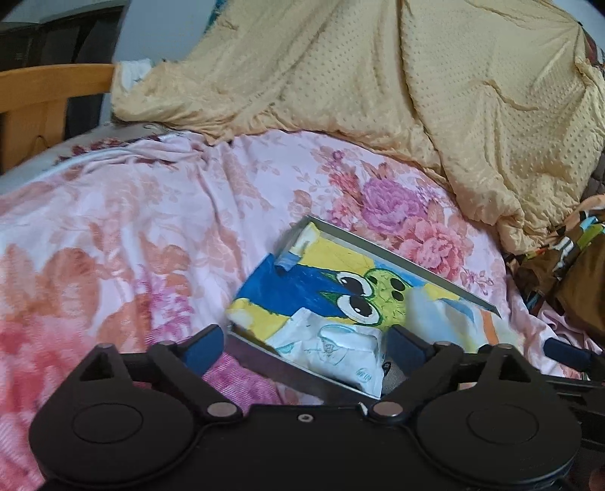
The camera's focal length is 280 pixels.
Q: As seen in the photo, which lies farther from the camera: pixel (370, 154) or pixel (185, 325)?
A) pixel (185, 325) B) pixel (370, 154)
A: B
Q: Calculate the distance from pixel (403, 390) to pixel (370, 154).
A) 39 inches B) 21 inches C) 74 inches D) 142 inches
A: B
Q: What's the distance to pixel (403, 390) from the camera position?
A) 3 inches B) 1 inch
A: A
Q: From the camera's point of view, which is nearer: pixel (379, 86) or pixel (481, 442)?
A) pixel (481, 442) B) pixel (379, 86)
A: A
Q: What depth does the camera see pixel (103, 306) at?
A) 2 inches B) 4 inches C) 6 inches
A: C
